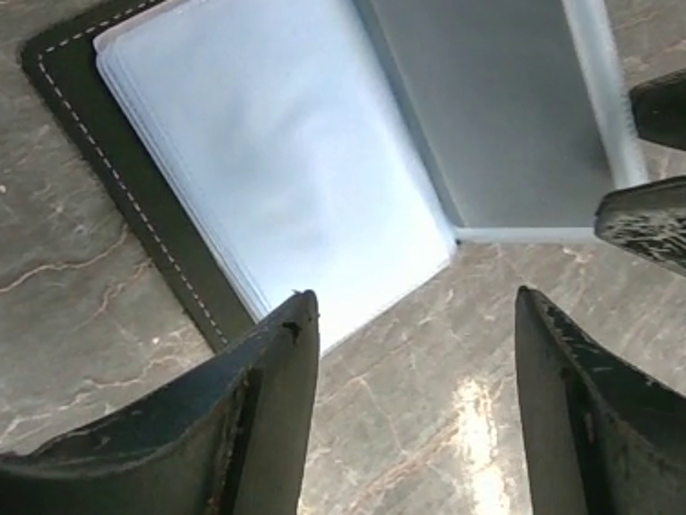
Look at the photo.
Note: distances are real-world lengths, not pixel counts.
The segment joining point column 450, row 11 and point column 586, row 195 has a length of 5.6 cm.
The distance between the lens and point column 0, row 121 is 15.5 cm.
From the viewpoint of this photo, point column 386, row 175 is 19.4 cm away.
